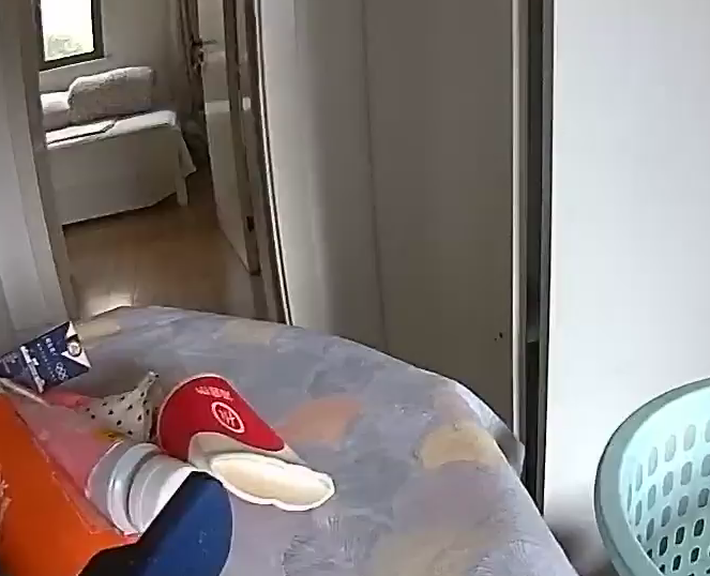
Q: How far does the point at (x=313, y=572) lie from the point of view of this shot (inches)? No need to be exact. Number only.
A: 11
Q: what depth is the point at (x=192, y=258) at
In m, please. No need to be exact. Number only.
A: 3.07
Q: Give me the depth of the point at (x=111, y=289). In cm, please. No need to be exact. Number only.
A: 282
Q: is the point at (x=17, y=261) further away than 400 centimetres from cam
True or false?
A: False.
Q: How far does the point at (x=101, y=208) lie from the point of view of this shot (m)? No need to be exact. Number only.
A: 3.67
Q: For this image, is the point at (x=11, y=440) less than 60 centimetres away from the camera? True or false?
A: True.
